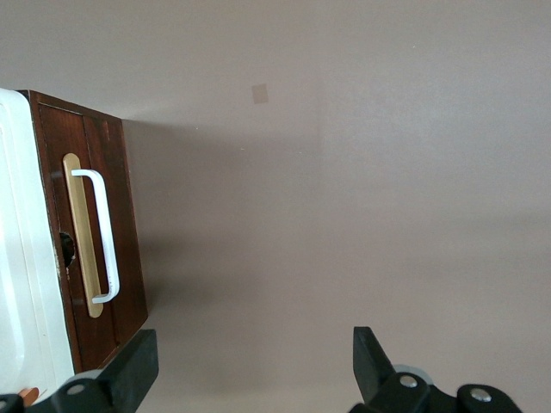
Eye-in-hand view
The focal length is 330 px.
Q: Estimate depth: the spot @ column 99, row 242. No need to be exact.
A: 44 cm.
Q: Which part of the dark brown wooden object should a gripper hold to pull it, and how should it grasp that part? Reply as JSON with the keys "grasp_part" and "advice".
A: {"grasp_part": "handle", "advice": "Close the fingers around the middle of the bar, then pull gently and steadily."}
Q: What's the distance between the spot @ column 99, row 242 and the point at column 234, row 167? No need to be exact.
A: 23 cm.
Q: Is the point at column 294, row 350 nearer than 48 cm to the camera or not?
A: Nope.
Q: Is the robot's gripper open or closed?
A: The gripper is open, with its two jaws spread apart.
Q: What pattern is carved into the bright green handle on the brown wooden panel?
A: The handle on the brown panel is white rather than green, and it is plain with no carved pattern.
